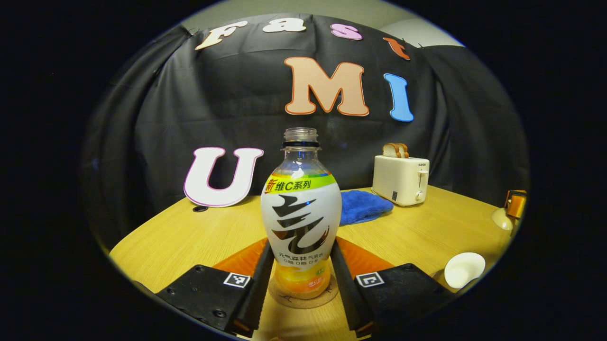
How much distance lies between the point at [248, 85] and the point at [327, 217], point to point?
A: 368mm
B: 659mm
B
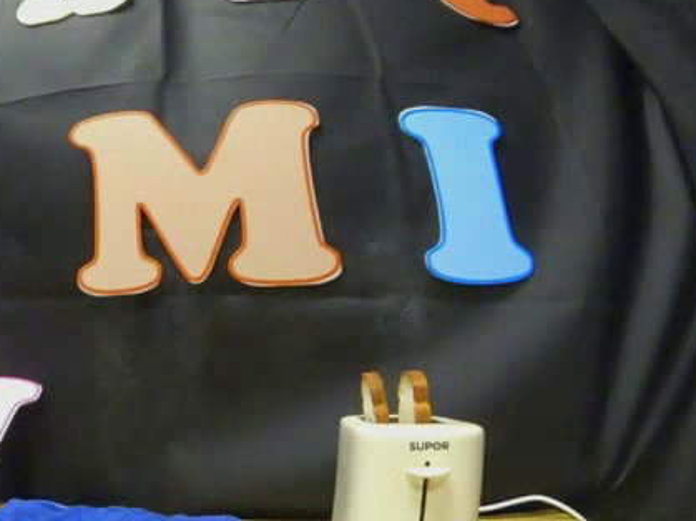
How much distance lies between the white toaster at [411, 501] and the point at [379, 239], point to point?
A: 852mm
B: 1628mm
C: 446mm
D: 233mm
C
